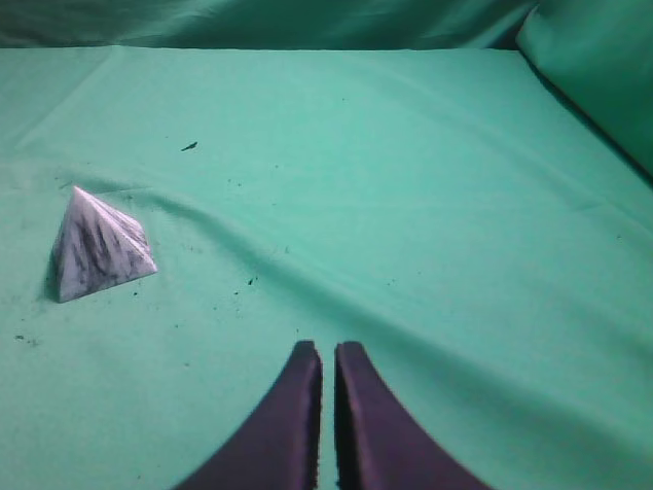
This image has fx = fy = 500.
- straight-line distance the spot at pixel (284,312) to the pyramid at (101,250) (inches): 5
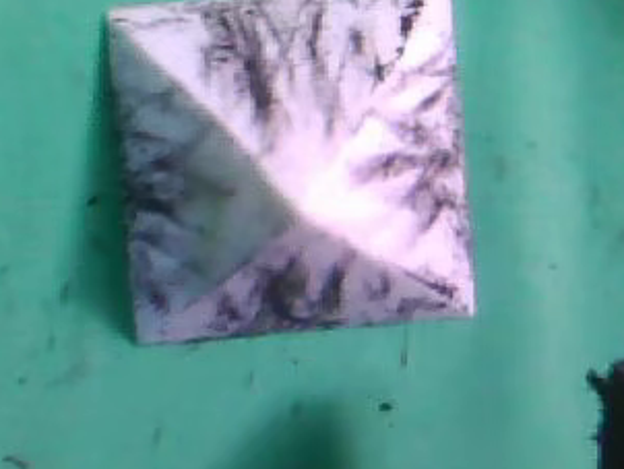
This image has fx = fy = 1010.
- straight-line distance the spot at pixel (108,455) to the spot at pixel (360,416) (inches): 2
